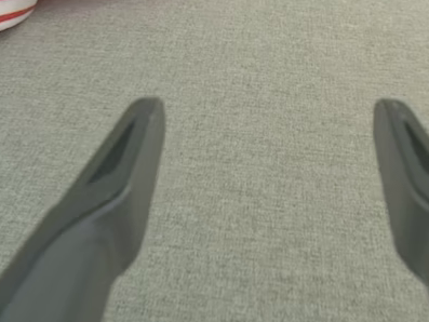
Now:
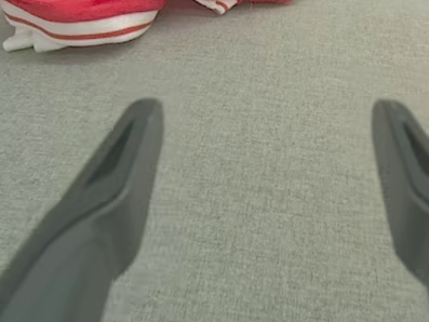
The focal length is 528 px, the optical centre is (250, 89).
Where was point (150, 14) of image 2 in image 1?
out of view
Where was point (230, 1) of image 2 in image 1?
out of view
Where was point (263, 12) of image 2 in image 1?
out of view
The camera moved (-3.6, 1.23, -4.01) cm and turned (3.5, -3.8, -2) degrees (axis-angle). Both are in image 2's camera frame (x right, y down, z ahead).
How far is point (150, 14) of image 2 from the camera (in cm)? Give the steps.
Match in image 1: out of view, so can't triangulate
Depth by eye ≈ 33.2 cm
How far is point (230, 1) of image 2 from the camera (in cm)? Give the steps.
Match in image 1: out of view, so can't triangulate
Depth by eye ≈ 36.5 cm
